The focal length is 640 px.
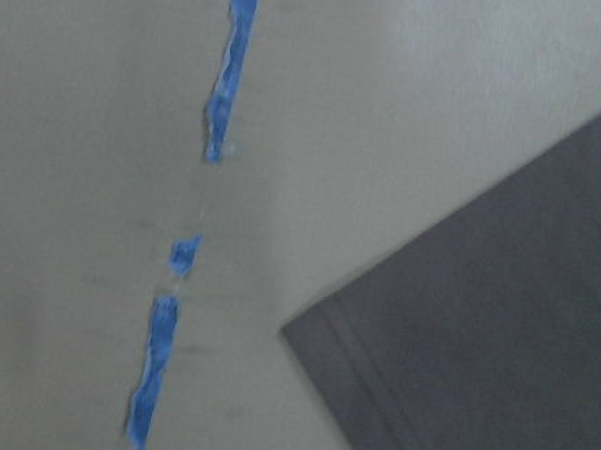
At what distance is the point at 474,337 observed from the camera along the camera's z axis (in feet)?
0.800

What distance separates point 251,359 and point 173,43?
0.119 m

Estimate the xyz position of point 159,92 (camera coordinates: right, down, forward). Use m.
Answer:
(-0.051, -0.048, 0.231)

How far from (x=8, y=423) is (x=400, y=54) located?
0.641 feet

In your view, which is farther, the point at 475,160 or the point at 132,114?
the point at 475,160

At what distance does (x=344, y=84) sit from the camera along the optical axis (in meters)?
0.245

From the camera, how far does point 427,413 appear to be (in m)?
0.237

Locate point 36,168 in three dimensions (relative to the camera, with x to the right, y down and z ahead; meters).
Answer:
(-0.093, -0.020, 0.219)

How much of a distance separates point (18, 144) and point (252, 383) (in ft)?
0.388

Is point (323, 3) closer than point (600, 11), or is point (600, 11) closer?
point (323, 3)

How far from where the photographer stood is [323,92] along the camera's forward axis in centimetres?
24.3

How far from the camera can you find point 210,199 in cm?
23.0

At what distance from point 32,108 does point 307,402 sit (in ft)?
0.471

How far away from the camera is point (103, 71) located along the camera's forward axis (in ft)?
0.746

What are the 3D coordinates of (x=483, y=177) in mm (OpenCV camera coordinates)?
(71, -19, 252)

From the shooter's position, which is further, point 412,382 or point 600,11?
point 600,11

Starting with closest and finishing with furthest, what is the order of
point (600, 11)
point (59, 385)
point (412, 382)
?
1. point (59, 385)
2. point (412, 382)
3. point (600, 11)

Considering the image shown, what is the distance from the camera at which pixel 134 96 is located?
0.750 feet

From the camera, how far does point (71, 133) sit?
8.78 inches

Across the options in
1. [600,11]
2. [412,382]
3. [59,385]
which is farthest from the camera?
[600,11]

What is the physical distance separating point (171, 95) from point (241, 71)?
0.027m

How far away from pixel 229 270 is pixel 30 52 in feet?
0.345

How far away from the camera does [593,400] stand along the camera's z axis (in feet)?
0.821
